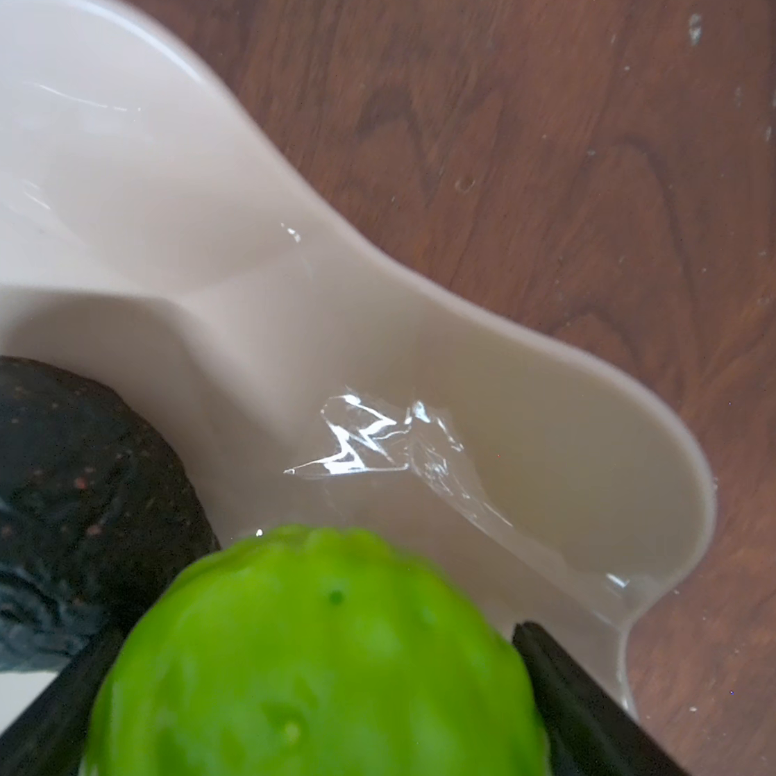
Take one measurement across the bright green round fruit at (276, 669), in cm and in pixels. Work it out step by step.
Physical size ≈ 6.5 cm
Edges: (112, 669), (525, 669)
Size in the image = 525 - 112 = 413 px
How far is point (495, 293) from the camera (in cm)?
12.7
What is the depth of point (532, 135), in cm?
11.8
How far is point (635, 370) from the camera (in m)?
0.130
